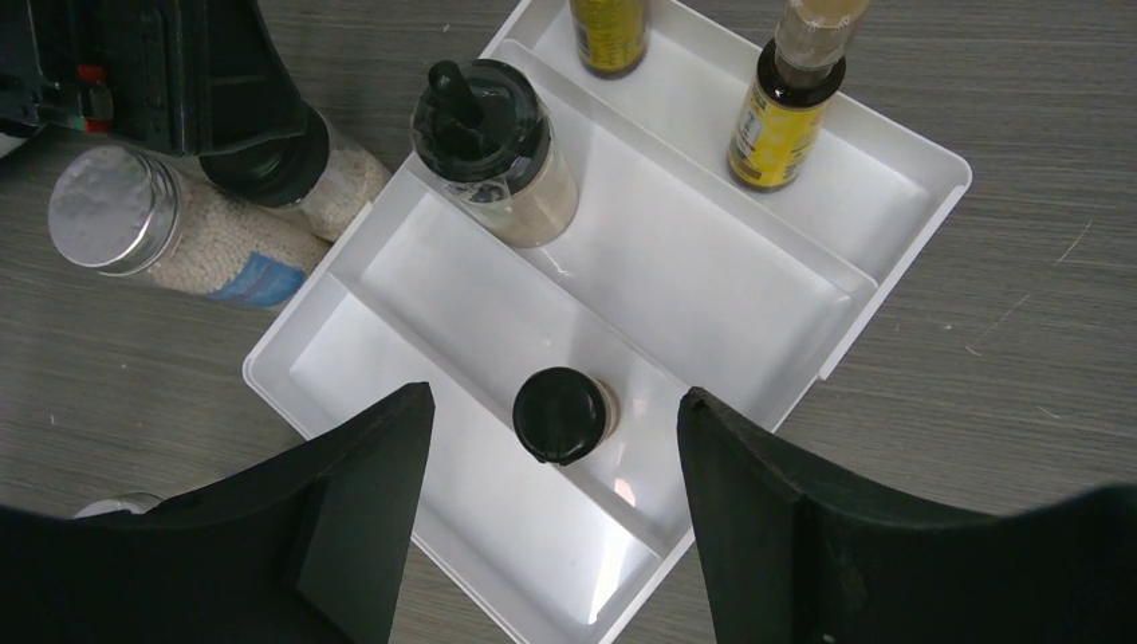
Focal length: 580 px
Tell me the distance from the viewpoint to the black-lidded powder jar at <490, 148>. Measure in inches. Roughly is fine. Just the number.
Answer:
10
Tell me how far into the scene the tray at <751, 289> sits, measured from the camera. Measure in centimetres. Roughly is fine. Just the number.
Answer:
34
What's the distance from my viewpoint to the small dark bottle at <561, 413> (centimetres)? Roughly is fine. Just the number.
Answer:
25
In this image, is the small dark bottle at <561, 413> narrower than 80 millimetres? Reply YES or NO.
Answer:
YES.
